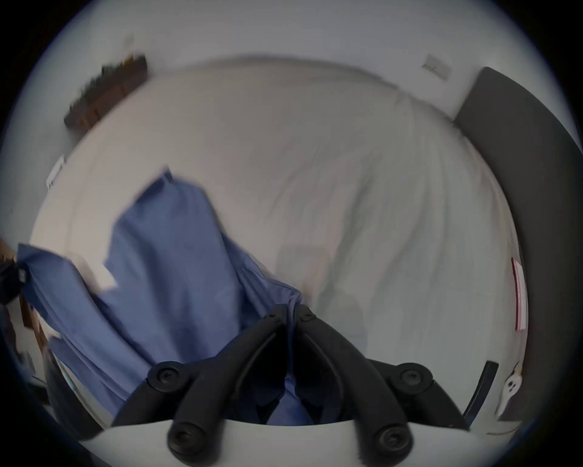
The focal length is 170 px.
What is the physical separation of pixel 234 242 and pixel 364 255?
0.137m

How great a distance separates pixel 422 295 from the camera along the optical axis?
156 millimetres

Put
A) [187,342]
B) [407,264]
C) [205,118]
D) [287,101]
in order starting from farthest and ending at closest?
[287,101], [205,118], [407,264], [187,342]

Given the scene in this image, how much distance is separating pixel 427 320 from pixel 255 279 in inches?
7.93

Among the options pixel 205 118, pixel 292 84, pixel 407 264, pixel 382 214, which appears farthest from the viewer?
pixel 292 84

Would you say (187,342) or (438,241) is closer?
(187,342)

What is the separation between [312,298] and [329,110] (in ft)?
1.160

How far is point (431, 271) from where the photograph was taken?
0.169 m

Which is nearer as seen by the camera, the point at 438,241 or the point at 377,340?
the point at 377,340

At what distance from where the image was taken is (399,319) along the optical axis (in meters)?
0.146

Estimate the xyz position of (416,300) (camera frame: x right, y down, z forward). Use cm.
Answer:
(14.2, 7.6, 15.4)

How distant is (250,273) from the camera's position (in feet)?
0.510

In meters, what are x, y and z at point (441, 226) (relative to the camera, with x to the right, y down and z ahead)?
(0.229, -0.012, 0.198)

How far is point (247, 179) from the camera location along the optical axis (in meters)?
0.205

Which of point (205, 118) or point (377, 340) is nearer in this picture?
point (377, 340)

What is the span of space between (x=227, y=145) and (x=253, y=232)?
15.6 centimetres

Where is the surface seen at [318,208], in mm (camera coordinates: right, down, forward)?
(30, -29, 194)

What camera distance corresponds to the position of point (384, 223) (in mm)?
192

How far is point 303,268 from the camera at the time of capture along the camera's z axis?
166mm

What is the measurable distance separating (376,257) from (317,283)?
0.073 meters

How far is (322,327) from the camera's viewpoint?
79 millimetres

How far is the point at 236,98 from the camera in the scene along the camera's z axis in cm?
30.7

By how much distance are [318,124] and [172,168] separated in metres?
0.255
